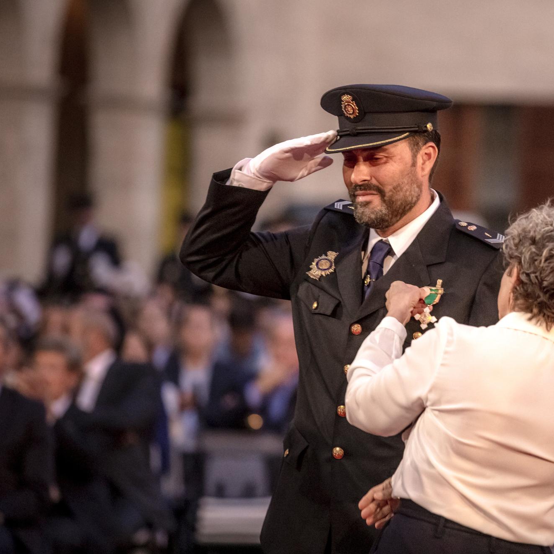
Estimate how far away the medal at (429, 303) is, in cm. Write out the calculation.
Edge pixels: (440, 279), (422, 329)
Real size ≈ 14.7 cm
Size in pixels = sqrt((440 - 422)^2 + (329 - 279)^2) = 53 px
Focal length ≈ 2790 px
Depth = focal length * real size / size in pixels = 2790 * 14.7 / 53 = 773.8 cm
